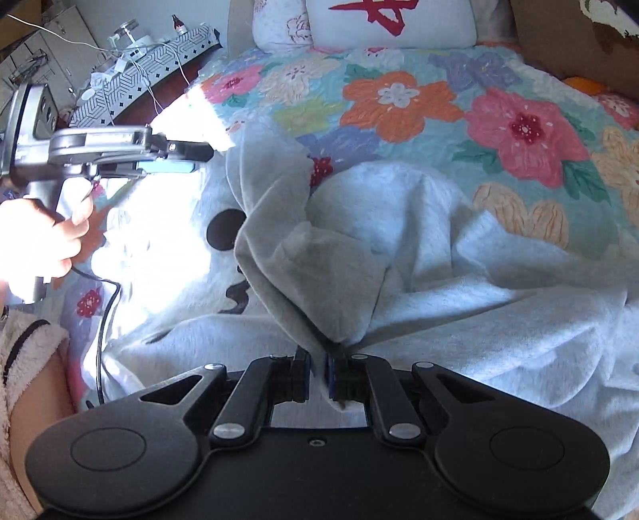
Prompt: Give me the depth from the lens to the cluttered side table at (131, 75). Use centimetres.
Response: 81.6 centimetres

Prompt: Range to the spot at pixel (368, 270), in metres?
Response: 0.176 metres

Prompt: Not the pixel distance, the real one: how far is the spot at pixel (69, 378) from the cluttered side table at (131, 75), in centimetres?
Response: 116.7 centimetres

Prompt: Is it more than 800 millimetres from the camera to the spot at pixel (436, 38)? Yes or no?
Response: no

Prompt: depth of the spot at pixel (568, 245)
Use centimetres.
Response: 17.7 centimetres

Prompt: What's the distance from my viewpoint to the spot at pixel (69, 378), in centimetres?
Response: 25.8 centimetres

